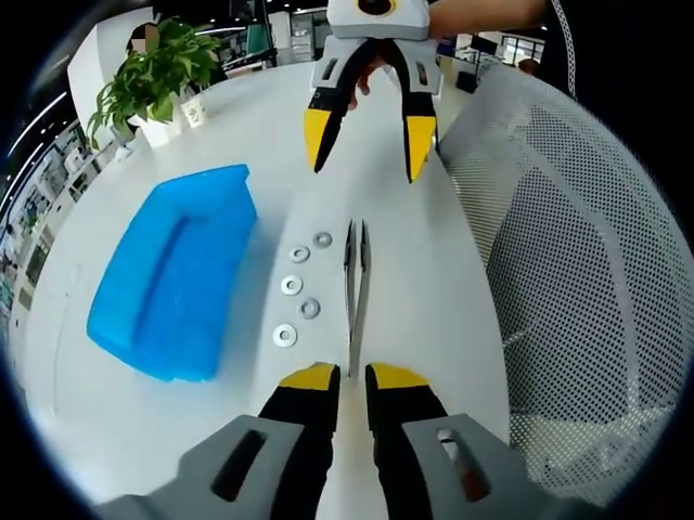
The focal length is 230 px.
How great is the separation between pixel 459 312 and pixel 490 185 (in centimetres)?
16.1

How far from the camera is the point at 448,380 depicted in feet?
0.39

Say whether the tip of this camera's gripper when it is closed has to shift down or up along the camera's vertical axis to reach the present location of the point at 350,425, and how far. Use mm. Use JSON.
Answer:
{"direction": "down", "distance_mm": 36}

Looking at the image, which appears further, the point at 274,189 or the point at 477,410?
the point at 274,189

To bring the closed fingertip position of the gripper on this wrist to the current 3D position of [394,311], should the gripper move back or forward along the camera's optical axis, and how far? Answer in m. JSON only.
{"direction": "forward", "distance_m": 0.033}

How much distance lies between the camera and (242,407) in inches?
4.35

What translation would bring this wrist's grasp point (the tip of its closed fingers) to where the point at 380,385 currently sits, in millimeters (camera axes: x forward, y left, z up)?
(-28, -9, 6)

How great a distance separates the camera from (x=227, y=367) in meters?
0.12

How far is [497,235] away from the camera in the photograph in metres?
0.20

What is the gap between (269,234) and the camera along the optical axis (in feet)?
0.62

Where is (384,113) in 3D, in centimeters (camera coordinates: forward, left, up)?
(35.3, -6.0, 27.2)

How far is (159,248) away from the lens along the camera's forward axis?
17.2cm

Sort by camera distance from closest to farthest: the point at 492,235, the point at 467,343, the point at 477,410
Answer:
the point at 477,410 → the point at 467,343 → the point at 492,235

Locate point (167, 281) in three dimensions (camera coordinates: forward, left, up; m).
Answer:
(0.159, 0.167, -0.018)

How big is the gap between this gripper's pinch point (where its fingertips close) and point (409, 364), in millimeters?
35

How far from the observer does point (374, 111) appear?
358 millimetres

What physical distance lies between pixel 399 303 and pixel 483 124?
245mm

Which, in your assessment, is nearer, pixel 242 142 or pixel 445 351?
pixel 445 351

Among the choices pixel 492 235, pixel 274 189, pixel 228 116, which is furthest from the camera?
pixel 228 116

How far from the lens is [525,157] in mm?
170

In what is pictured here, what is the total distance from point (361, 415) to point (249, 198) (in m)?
0.18

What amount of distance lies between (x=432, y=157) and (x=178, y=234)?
1.016 feet

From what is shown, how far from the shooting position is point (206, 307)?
121 mm

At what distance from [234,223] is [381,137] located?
0.24 m

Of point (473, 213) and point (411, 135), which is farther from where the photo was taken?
point (473, 213)

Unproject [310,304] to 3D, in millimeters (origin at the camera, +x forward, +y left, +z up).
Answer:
(151, 28, -29)

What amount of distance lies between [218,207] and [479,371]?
0.847 feet
